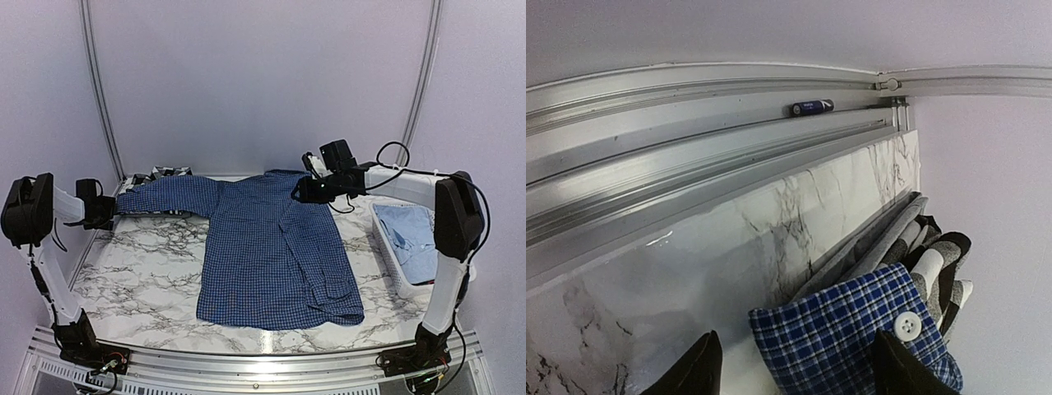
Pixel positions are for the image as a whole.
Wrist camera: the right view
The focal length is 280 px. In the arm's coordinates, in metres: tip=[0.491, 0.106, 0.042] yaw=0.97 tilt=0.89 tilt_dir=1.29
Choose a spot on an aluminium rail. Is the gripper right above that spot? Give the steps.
Aluminium rail: at (691, 139)
Where the gripper would land: (796, 347)
Offset right in the picture ≈ -0.004 m
Offset up in the picture ≈ 0.077 m
Picture right, in the arm's axes = (cos(yaw), sin(yaw)) = (cos(0.97), sin(0.97)) = (0.565, 0.825)
Picture up, in the arm's axes = (-sin(yaw), cos(yaw)) = (-0.825, 0.565)
Move = offset right × picture right + offset up × picture up = -0.004 × (0.565, 0.825) + 0.077 × (-0.825, 0.565) = (-0.066, 0.040) m
New position = tip + move = (0.491, 0.106) + (-0.066, 0.040) = (0.425, 0.146) m
Length of the move = √((-0.066)² + 0.040²) = 0.077 m
Lined up (within 0.02 m)? 0.077 ≥ 0.02, so no
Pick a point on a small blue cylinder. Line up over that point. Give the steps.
Small blue cylinder: at (812, 106)
Where the gripper would land: (796, 347)
Offset right in the picture ≈ 0.104 m
Offset up in the picture ≈ 0.104 m
Picture right, in the arm's axes = (cos(yaw), sin(yaw)) = (cos(0.97), sin(0.97)) = (0.565, 0.825)
Picture up, in the arm's axes = (-sin(yaw), cos(yaw)) = (-0.825, 0.565)
Move = offset right × picture right + offset up × picture up = 0.104 × (0.565, 0.825) + 0.104 × (-0.825, 0.565) = (-0.027, 0.145) m
New position = tip + move = (0.491, 0.106) + (-0.027, 0.145) = (0.464, 0.251) m
Length of the move = √((-0.027)² + 0.145²) = 0.147 m
Lined up to begin with (within 0.02 m)? 0.147 ≥ 0.02, so no
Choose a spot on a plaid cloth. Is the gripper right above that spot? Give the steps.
Plaid cloth: at (937, 255)
Where the gripper would land: (796, 347)
Offset right in the picture ≈ 0.130 m
Offset up in the picture ≈ -0.002 m
Picture right, in the arm's axes = (cos(yaw), sin(yaw)) = (cos(0.97), sin(0.97)) = (0.565, 0.825)
Picture up, in the arm's axes = (-sin(yaw), cos(yaw)) = (-0.825, 0.565)
Move = offset right × picture right + offset up × picture up = 0.130 × (0.565, 0.825) + (-0.002) × (-0.825, 0.565) = (0.075, 0.106) m
New position = tip + move = (0.491, 0.106) + (0.075, 0.106) = (0.566, 0.212) m
Length of the move = √(0.075² + 0.106²) = 0.130 m
Lined up (within 0.02 m)? 0.130 ≥ 0.02, so no
